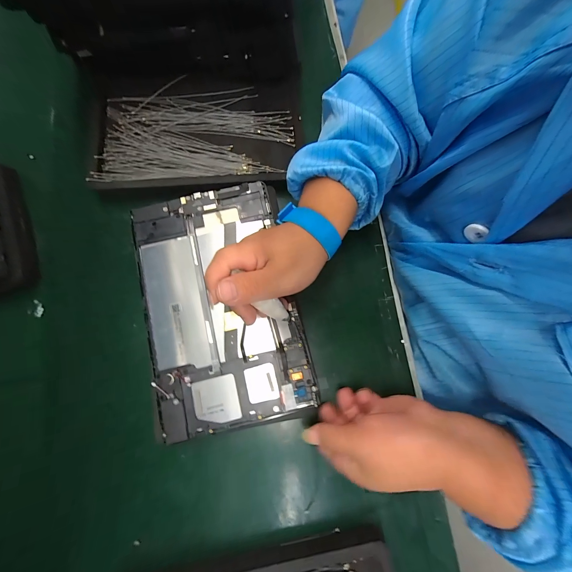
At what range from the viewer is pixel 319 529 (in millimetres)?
249

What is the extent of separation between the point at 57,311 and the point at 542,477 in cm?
45.4

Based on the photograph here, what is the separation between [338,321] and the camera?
0.287 metres

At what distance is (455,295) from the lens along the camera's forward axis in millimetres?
200

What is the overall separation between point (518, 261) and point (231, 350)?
0.764ft

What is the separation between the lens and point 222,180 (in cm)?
29.5

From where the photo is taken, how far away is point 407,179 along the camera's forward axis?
0.248m

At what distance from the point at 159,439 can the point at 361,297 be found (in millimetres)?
242

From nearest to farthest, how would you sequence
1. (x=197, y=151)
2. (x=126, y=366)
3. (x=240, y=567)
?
(x=240, y=567) → (x=126, y=366) → (x=197, y=151)

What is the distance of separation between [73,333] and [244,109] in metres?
0.332

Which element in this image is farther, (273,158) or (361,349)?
(273,158)

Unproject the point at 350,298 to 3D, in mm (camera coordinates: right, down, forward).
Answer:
(71, 14, 288)

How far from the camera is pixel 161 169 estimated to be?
303 millimetres

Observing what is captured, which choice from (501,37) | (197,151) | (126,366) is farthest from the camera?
(197,151)

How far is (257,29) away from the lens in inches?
10.42

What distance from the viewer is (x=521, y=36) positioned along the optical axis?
0.135 m

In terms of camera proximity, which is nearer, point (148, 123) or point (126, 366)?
point (126, 366)

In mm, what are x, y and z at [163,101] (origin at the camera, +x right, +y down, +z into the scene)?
(-151, -228, 320)

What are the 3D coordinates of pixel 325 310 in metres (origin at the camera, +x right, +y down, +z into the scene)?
(0.044, 0.028, 0.288)

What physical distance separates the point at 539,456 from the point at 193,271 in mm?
311

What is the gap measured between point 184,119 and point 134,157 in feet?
0.248

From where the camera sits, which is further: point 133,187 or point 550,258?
point 133,187

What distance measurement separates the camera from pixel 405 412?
8.31 inches
